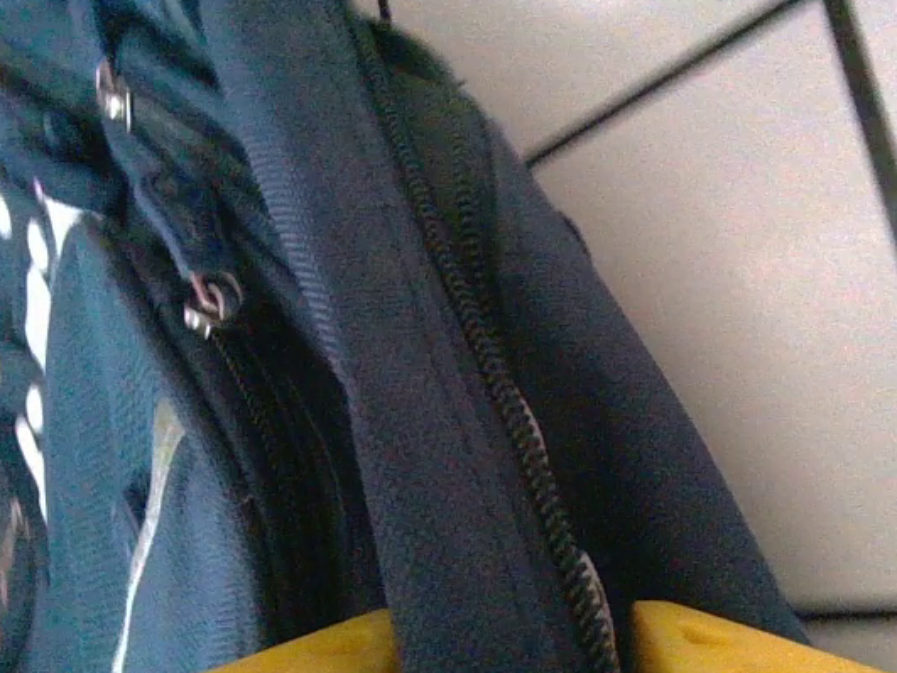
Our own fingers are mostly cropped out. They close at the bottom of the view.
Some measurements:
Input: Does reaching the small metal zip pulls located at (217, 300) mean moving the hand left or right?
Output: left
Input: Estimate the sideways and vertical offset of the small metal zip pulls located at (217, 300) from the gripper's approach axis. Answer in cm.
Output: left 5.9 cm / up 3.0 cm
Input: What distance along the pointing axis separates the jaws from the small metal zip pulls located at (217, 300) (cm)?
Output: 5.8 cm
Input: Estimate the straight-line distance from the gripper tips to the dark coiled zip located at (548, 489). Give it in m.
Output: 0.024 m
